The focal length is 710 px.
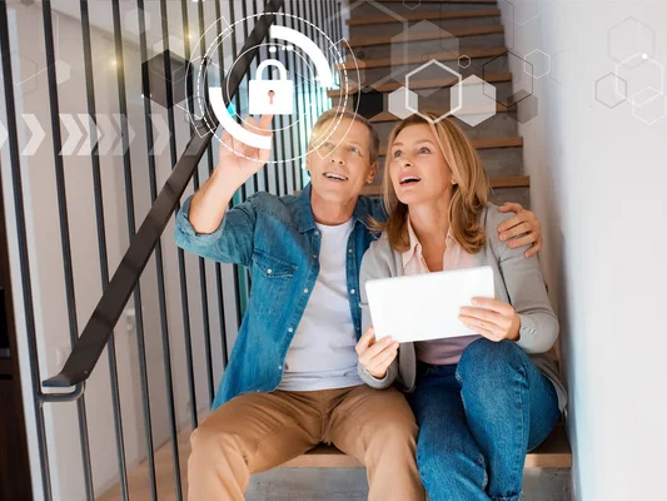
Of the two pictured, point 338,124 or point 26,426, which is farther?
point 26,426

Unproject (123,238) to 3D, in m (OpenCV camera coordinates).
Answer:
(-0.92, -0.05, 3.11)

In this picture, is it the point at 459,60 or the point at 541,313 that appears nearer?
the point at 541,313

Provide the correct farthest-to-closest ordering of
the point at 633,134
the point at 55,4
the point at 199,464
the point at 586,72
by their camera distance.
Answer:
the point at 55,4 > the point at 199,464 > the point at 586,72 > the point at 633,134

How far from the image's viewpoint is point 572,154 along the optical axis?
1.07 metres

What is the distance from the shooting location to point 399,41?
2628 millimetres

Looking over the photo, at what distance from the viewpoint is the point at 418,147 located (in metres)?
1.34

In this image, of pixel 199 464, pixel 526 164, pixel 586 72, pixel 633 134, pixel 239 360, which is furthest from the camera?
pixel 526 164

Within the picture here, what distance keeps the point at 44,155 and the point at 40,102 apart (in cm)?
20

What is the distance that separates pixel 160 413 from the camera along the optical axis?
340 centimetres

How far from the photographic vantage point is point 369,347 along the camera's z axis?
117cm

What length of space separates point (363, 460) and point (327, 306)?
12.2 inches

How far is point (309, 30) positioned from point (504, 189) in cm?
117

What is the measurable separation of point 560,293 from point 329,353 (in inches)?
17.4

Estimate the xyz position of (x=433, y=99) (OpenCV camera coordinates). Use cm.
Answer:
(31, -47, 223)

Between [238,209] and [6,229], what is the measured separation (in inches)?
58.3

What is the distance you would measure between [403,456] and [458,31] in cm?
195

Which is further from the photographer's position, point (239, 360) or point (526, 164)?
point (526, 164)

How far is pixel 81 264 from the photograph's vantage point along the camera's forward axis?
279cm

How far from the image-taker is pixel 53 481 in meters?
2.58

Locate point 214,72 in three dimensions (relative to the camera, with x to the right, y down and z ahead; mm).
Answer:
(-308, -462, 1842)

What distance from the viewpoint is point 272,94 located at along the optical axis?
135 cm

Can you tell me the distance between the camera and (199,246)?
4.21 feet
